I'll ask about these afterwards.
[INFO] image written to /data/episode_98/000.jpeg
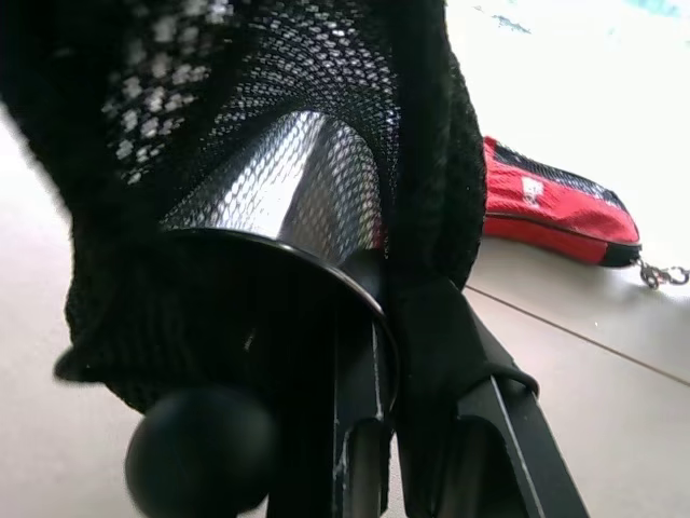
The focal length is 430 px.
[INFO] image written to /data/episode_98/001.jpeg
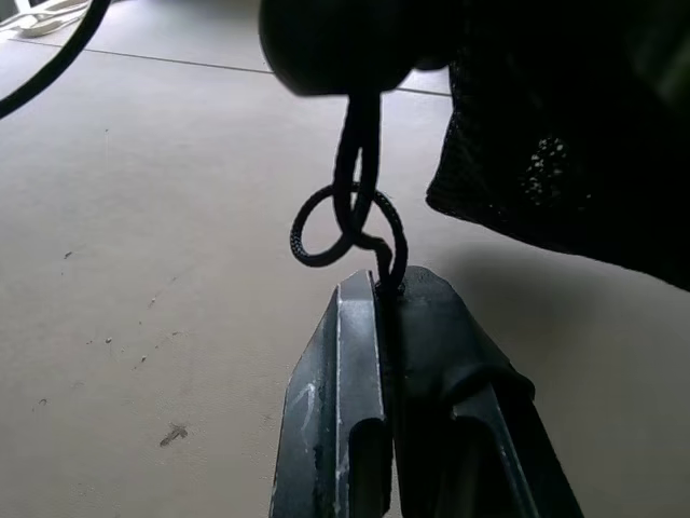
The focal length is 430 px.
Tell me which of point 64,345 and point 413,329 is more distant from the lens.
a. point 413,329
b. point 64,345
b. point 64,345
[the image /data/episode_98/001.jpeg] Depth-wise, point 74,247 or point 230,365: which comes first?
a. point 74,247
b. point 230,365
b. point 230,365
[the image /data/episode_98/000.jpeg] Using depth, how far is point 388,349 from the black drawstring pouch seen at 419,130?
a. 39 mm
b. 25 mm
a. 39 mm
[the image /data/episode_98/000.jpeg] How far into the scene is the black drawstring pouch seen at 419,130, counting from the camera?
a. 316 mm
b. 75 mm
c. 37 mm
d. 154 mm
b. 75 mm
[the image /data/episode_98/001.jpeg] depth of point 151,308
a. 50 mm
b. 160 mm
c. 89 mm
b. 160 mm
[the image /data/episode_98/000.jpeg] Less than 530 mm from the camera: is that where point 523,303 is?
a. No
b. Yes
b. Yes
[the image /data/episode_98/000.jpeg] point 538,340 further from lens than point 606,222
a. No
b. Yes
a. No
